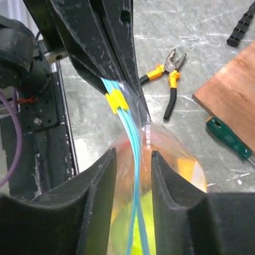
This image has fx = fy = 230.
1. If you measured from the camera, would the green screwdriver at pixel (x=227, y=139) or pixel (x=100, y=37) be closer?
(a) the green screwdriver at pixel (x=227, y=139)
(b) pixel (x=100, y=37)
(b)
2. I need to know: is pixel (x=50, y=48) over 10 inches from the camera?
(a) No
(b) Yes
(a)
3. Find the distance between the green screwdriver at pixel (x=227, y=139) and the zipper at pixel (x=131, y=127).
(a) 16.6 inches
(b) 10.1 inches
(b)
